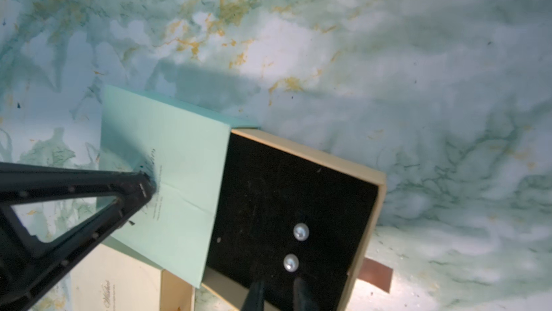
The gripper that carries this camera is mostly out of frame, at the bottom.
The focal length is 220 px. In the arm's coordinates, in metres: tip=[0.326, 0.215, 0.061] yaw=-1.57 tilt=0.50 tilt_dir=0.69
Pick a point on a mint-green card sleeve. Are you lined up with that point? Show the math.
Mint-green card sleeve: pixel (165, 163)
Going straight down, the gripper lands at: (289, 263)
Error right in the image ~ -0.072 m
Error up in the image ~ 0.049 m
Image right, in the arm's axes = (cos(yaw), sin(yaw)) = (cos(-1.57), sin(-1.57)) = (0.001, -1.000)
Image up, in the arm's axes = (-sin(yaw), cos(yaw)) = (1.000, 0.001)
Move = error right * image right + error up * image up = -0.072 * (0.001, -1.000) + 0.049 * (1.000, 0.001) = (0.049, 0.072) m
New position = tip + move = (0.326, 0.215) + (0.049, 0.072) = (0.375, 0.287) m
Length of the move = sqrt(0.049**2 + 0.072**2) = 0.087 m
Lined up (within 0.02 m)? 0.087 >= 0.02, so no
